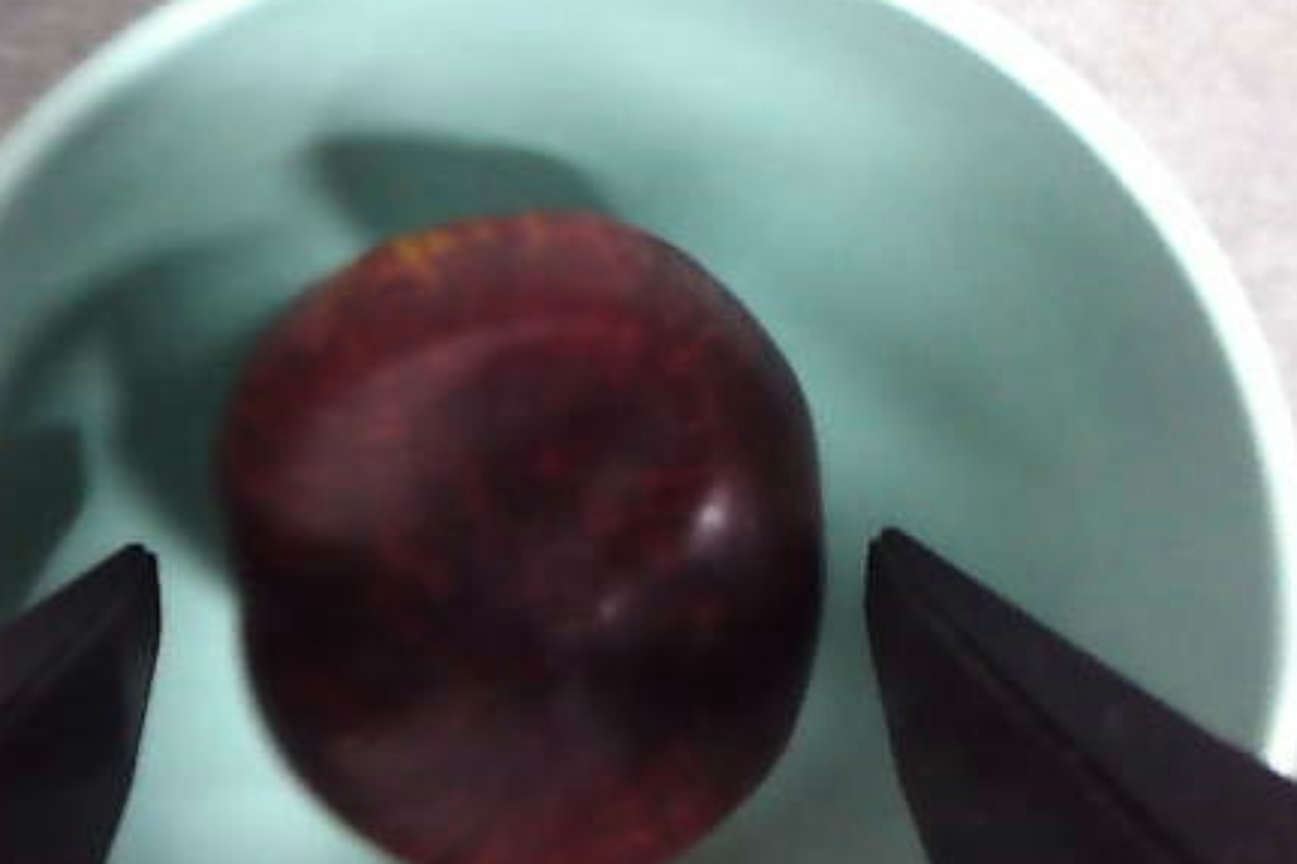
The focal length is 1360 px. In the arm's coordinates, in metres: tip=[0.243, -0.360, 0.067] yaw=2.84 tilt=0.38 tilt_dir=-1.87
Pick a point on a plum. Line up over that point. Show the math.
Plum: pixel (525, 552)
Spot straight below the gripper: (530, 577)
Gap right in the image ≈ -0.001 m
Gap up in the image ≈ 0.005 m
Image right, in the arm's axes = (cos(yaw), sin(yaw)) = (cos(2.84), sin(2.84)) = (-0.955, 0.297)
Image up, in the arm's axes = (-sin(yaw), cos(yaw)) = (-0.297, -0.955)
Move = gap right × image right + gap up × image up = -0.001 × (-0.955, 0.297) + 0.005 × (-0.297, -0.955) = (-0.001, -0.005) m
New position = tip + move = (0.243, -0.360) + (-0.001, -0.005) = (0.242, -0.365) m
Length of the move = √((-0.001)² + (-0.005)²) = 0.005 m
Already lined up (within 0.02 m)? 0.005 < 0.02, so yes
